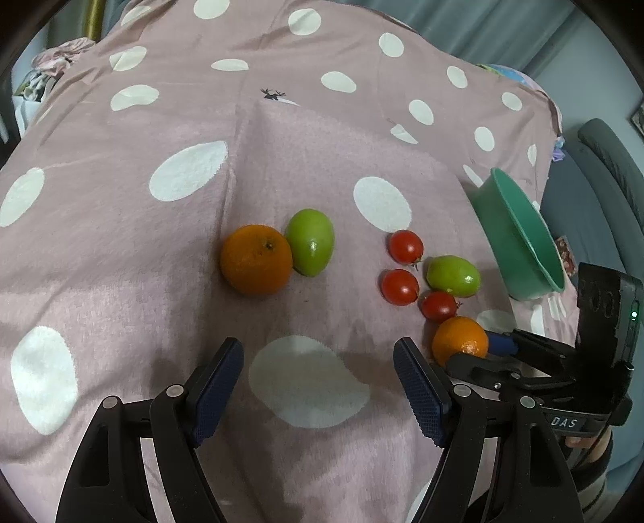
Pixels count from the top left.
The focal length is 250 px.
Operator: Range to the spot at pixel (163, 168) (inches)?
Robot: 6.4 inches
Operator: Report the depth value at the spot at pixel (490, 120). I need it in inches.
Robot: 17.7 inches
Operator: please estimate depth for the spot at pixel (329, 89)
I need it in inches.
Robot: 14.0 inches
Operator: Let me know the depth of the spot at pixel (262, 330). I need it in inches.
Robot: 5.8 inches
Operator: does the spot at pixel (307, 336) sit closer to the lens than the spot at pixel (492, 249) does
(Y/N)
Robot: Y
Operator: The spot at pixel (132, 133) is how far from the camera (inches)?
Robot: 6.5 inches
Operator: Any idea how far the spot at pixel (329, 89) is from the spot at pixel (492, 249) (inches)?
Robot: 14.7 inches
